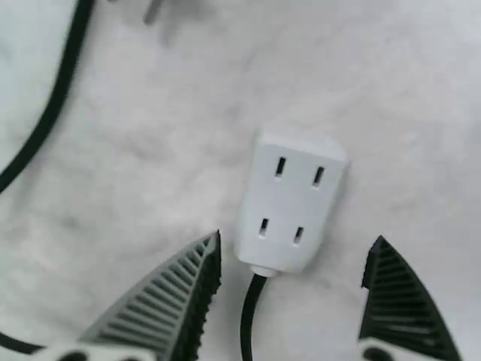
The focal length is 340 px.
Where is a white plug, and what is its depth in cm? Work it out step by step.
Position in the image: (296, 173)
Edge pixels: (245, 195), (329, 215)
Size in pixels = sqrt((329 - 245)^2 + (215 - 195)^2) = 86 px
Actual size: about 3.1 cm
Depth = focal length * actual size / size in pixels = 340 * 3.1 / 86 = 12.3 cm
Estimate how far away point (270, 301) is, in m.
0.15
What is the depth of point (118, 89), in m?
0.12
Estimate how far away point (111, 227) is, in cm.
14.4
